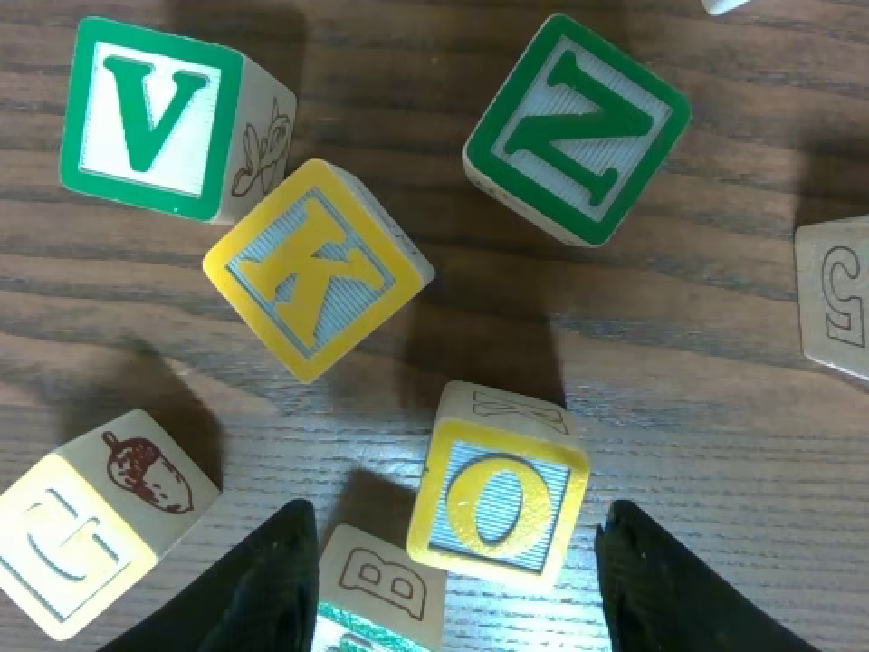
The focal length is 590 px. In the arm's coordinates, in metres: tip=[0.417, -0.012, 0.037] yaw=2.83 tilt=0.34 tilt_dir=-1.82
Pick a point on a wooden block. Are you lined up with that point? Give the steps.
Wooden block: pixel (317, 268)
Going straight down, the gripper lands at: (450, 498)
Error right in the image ≈ -0.024 m
Error up in the image ≈ 0.043 m
Image right, in the arm's axes = (cos(yaw), sin(yaw)) = (cos(2.83), sin(2.83)) = (-0.952, 0.307)
Image up, in the arm's axes = (-sin(yaw), cos(yaw)) = (-0.307, -0.952)
Move = error right × image right + error up × image up = -0.024 × (-0.952, 0.307) + 0.043 × (-0.307, -0.952) = (0.010, -0.048) m
New position = tip + move = (0.417, -0.012) + (0.010, -0.048) = (0.427, -0.060) m
Length of the move = √(0.010² + (-0.048)²) = 0.049 m
Lined up (within 0.02 m)? 0.049 ≥ 0.02, so no
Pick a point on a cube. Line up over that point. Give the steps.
Cube: pixel (507, 464)
Going straight down, the gripper lands at: (450, 498)
Error right in the image ≈ 0.011 m
Error up in the image ≈ 0.007 m
Image right, in the arm's axes = (cos(yaw), sin(yaw)) = (cos(2.83), sin(2.83)) = (-0.952, 0.307)
Image up, in the arm's axes = (-sin(yaw), cos(yaw)) = (-0.307, -0.952)
Move = error right × image right + error up × image up = 0.011 × (-0.952, 0.307) + 0.007 × (-0.307, -0.952) = (-0.013, -0.003) m
New position = tip + move = (0.417, -0.012) + (-0.013, -0.003) = (0.404, -0.015) m
Length of the move = √((-0.013)² + (-0.003)²) = 0.013 m
Lined up already (within 0.02 m)? 0.013 < 0.02, so yes
